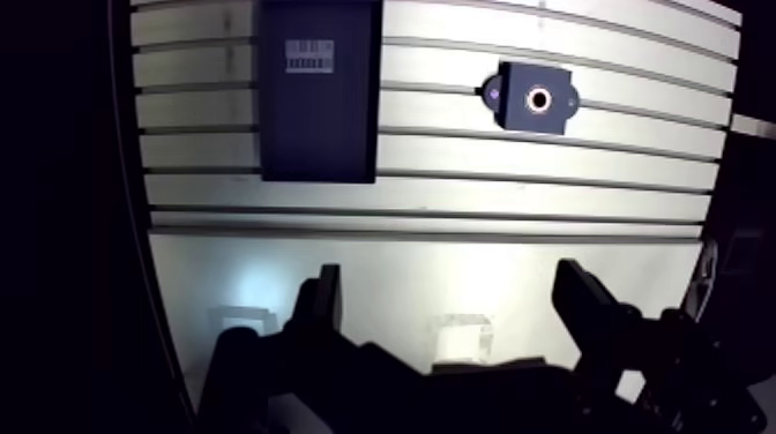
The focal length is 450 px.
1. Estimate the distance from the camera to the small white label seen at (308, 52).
0.442 metres
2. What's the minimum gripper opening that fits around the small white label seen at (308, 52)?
0.051 metres
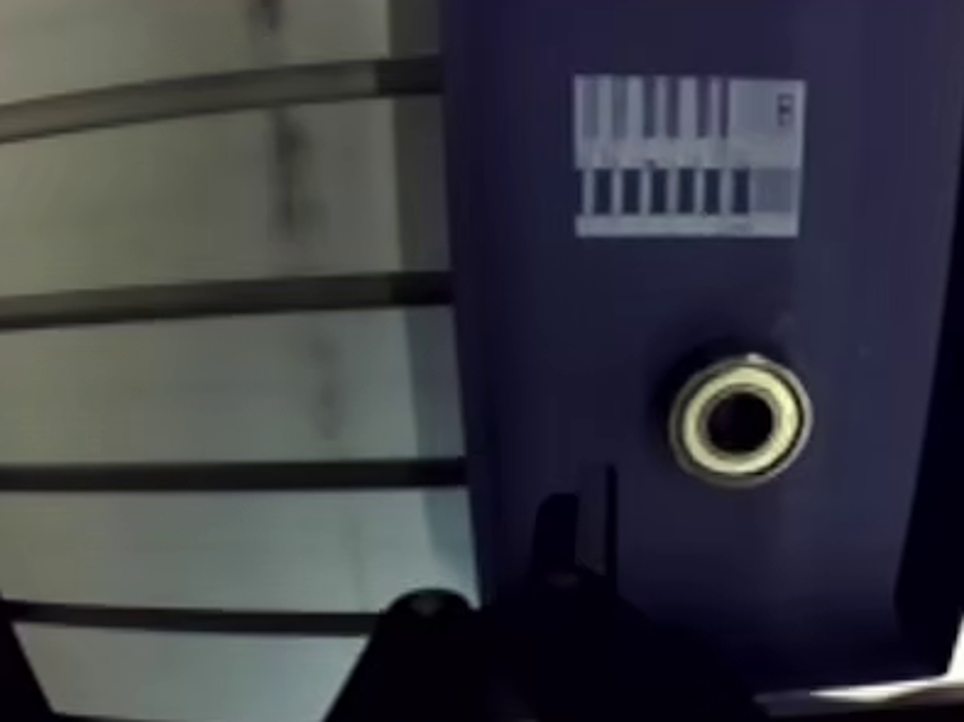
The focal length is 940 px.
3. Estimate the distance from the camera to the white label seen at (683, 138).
0.199 metres
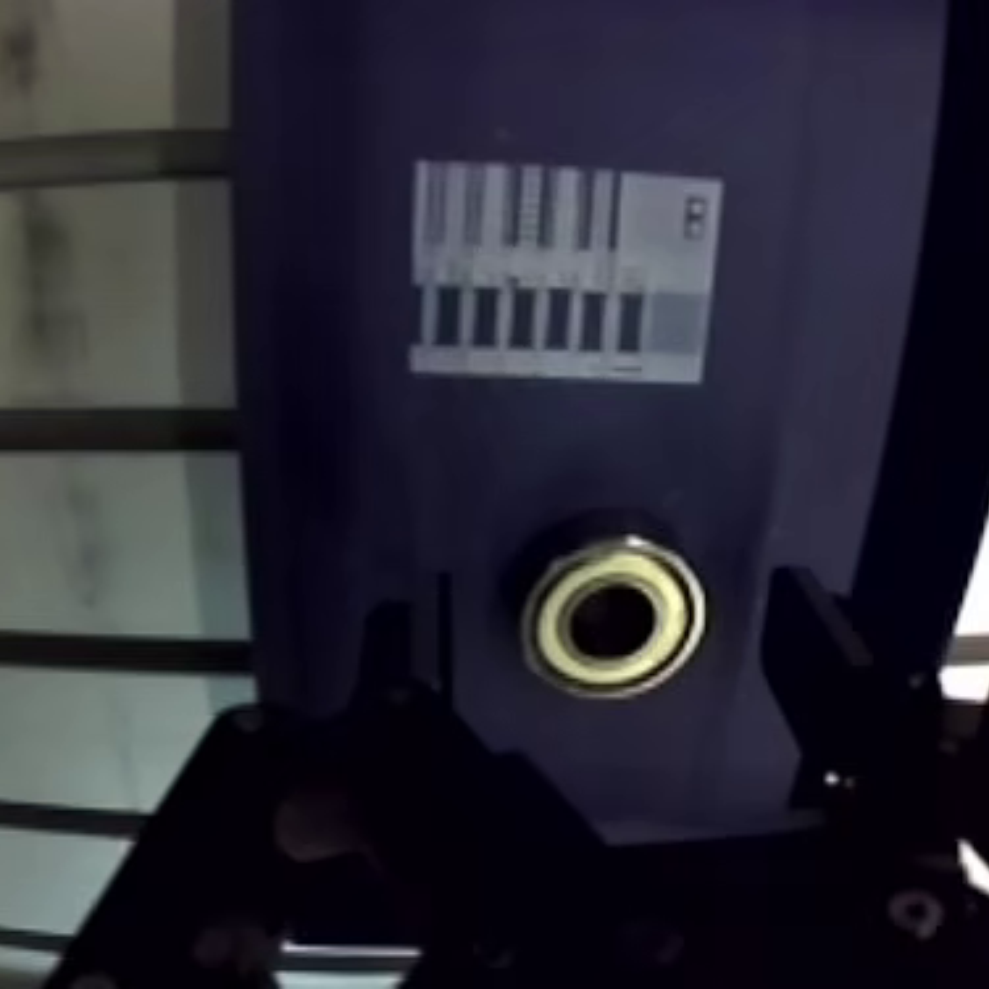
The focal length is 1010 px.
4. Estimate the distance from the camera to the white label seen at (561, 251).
0.160 metres
